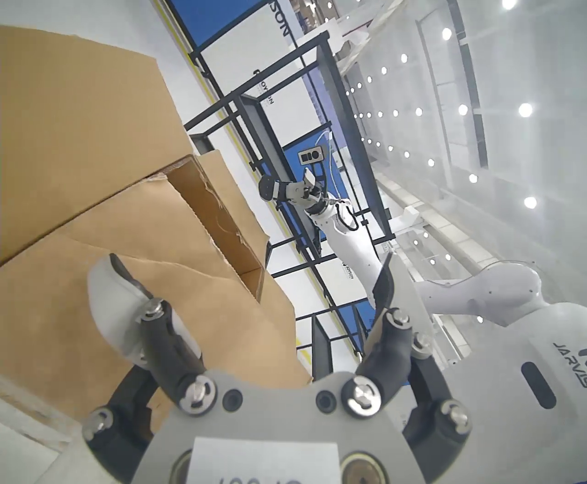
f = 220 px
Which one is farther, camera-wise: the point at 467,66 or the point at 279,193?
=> point at 467,66
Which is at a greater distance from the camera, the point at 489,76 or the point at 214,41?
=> point at 489,76
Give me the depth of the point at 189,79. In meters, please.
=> 2.25
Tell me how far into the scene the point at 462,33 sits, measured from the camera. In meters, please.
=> 3.15
